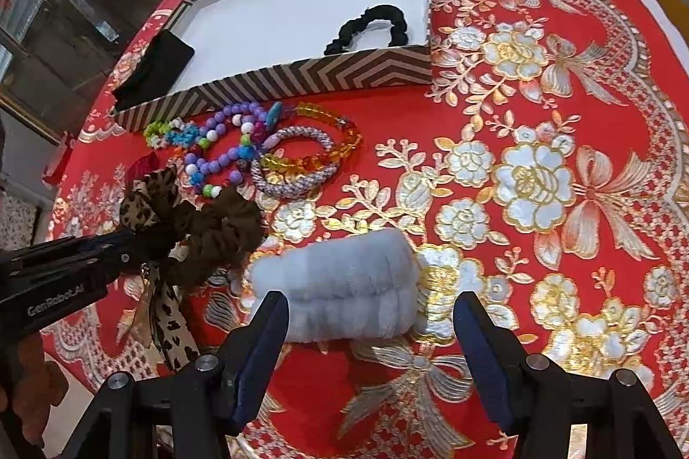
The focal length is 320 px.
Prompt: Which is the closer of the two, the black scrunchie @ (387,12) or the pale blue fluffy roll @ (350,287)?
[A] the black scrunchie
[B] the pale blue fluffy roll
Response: B

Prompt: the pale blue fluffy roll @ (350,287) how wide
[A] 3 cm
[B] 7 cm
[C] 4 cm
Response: C

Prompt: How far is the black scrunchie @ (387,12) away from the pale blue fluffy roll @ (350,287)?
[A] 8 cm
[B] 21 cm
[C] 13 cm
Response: B

